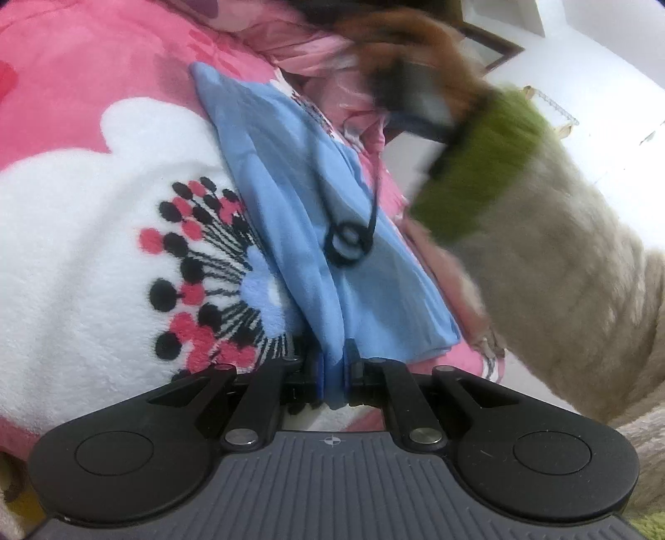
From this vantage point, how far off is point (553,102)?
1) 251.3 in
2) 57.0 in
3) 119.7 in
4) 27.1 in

2

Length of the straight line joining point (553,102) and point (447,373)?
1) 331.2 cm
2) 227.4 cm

2

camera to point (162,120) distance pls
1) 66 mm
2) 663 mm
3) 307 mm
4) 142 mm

4

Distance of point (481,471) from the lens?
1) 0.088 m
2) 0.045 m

2

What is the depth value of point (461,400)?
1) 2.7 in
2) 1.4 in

1

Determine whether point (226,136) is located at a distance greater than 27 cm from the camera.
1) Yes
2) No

2

